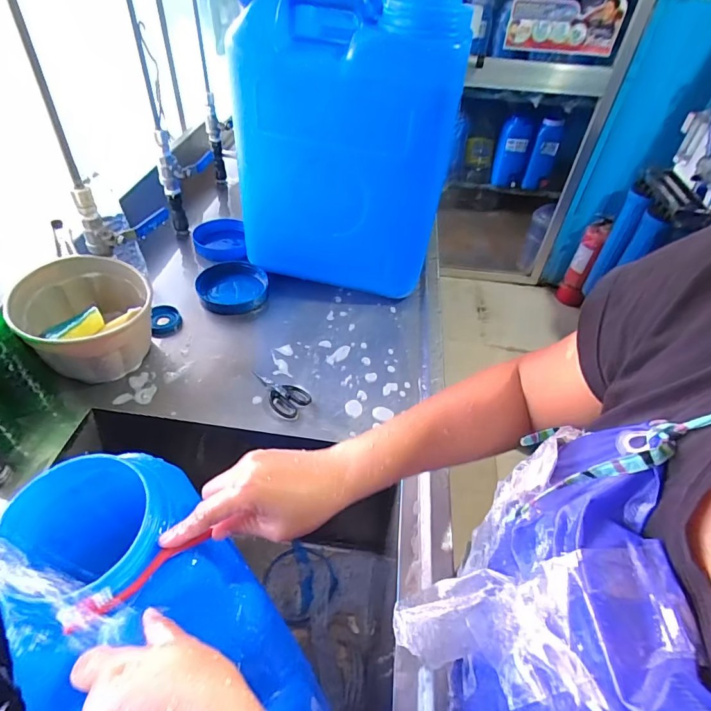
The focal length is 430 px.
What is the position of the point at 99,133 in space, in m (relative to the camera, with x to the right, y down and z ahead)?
(-0.437, -0.379, 0.733)

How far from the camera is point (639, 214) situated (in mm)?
1734

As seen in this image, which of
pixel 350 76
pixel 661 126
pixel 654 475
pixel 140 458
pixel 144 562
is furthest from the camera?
pixel 661 126

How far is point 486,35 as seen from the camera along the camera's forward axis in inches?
86.18

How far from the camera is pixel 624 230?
1808 millimetres

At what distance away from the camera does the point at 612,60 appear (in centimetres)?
169.9

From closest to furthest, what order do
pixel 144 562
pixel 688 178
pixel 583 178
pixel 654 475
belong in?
pixel 654 475
pixel 144 562
pixel 688 178
pixel 583 178

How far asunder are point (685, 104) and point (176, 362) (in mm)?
2203

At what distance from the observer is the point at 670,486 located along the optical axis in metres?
0.205

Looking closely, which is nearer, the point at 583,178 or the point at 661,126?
the point at 661,126

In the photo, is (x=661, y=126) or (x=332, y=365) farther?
(x=661, y=126)

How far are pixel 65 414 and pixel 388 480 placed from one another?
1.675 ft

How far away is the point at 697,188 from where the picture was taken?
5.185 feet

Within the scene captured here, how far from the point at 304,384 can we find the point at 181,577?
1.107 feet

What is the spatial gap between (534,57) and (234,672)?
7.107ft

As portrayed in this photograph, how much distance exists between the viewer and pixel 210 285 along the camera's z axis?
758 millimetres

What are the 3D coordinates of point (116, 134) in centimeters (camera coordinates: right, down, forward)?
(-41.0, -38.0, 73.8)

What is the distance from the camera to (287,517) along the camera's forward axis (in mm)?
333

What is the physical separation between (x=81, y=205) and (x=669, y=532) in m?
0.706

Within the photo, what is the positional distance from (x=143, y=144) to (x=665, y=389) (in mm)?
844

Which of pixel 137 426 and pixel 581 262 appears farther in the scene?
pixel 581 262

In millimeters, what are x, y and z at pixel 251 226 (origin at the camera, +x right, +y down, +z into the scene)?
(-180, -223, 742)

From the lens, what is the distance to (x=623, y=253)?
5.904 ft
